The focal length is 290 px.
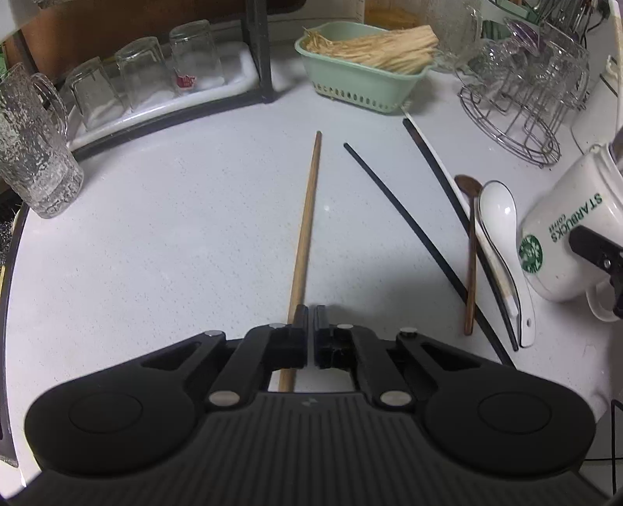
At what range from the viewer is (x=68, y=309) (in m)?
0.17

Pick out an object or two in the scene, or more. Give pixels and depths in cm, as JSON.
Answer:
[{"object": "green basket", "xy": [361, 86], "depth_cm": 25.2}, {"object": "white ceramic spoon", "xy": [502, 241], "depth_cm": 20.4}, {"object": "wooden chopstick", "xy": [306, 222], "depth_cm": 21.6}, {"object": "small wooden spoon", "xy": [470, 253], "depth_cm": 20.3}, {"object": "white counter", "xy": [175, 233], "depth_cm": 20.9}, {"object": "thin black chopstick", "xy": [406, 216], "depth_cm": 21.9}]

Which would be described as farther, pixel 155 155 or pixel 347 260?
pixel 155 155

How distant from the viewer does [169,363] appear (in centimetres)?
7.6

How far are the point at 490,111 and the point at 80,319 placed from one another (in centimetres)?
50.6

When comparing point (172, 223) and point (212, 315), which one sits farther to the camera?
point (172, 223)

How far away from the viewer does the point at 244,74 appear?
11.31 inches

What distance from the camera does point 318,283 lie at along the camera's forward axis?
193mm

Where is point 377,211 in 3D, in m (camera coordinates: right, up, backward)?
(0.051, 0.026, -0.223)

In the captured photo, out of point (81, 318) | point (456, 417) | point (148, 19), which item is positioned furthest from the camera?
point (148, 19)

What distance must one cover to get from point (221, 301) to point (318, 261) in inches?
2.81

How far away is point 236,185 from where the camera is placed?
233 mm

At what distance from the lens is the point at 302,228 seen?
0.21 metres

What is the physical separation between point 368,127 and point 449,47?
0.721 feet

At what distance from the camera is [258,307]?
0.18 meters

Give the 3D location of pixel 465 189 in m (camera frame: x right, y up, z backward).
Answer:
(0.139, 0.050, -0.234)

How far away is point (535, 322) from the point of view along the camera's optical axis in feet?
0.58

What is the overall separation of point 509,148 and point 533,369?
0.25m
